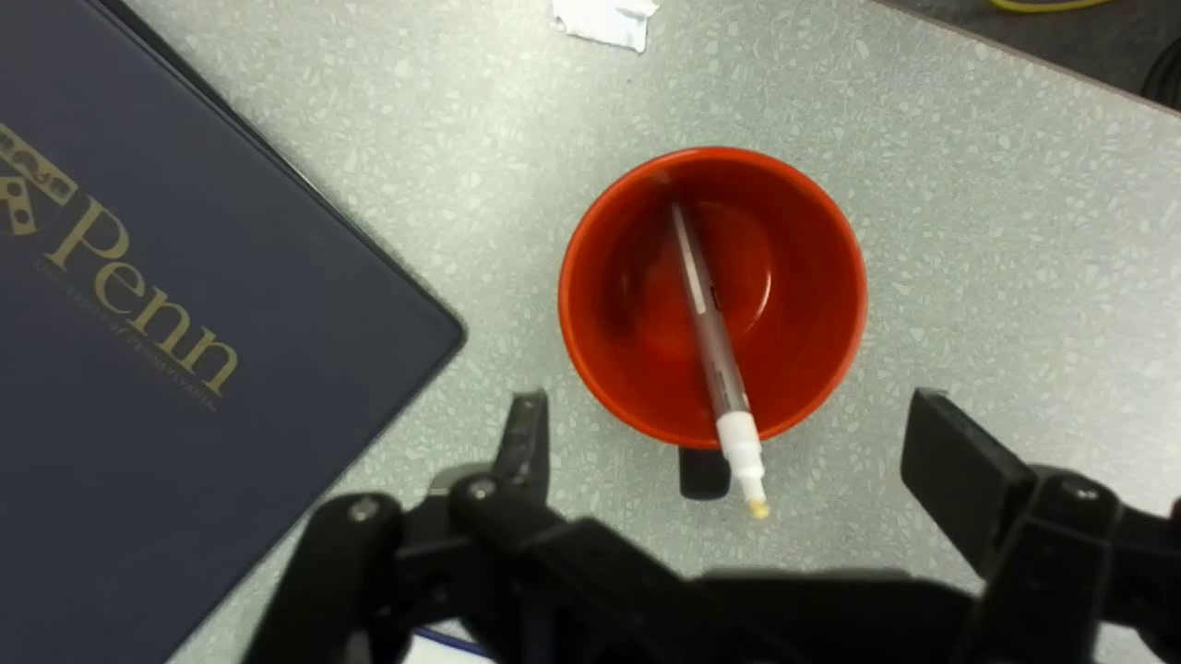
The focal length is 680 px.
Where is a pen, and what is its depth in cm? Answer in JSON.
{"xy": [715, 346], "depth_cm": 22.9}
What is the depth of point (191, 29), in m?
0.288
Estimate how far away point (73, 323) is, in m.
0.298
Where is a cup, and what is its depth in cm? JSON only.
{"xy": [601, 296], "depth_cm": 25.5}
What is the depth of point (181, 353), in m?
0.302
